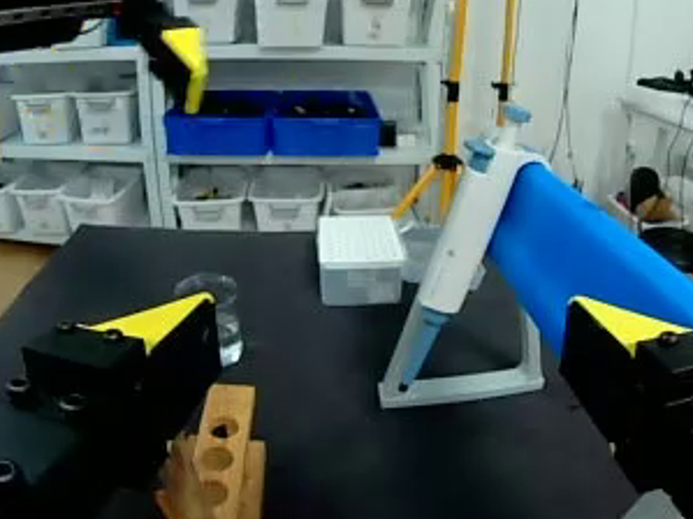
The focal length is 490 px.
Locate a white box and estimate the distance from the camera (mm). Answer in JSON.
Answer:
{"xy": [365, 262], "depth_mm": 592}

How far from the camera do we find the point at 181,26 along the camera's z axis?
0.199m

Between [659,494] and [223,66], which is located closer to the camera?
[659,494]

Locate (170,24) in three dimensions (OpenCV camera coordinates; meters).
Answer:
(-0.086, -0.105, 0.200)

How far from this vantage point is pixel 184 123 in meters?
1.740

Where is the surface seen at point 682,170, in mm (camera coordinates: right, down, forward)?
(2028, -429, 2432)

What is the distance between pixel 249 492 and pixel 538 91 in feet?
8.143

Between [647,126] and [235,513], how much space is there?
2915 mm

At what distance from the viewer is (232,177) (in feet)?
7.255

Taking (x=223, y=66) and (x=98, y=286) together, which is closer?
(x=98, y=286)

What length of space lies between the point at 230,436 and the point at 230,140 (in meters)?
1.598

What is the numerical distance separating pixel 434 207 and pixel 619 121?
132.5 centimetres

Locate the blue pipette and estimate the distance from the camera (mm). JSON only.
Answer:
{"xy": [455, 249], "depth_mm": 307}

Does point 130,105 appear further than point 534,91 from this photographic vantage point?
No

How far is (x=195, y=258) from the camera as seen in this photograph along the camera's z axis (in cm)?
71.2

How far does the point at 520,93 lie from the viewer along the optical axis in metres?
2.320

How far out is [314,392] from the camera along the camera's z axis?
486 mm

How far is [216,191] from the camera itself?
220.6 cm

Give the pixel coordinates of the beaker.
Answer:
(230,344)

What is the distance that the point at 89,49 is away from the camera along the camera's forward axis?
1632 millimetres
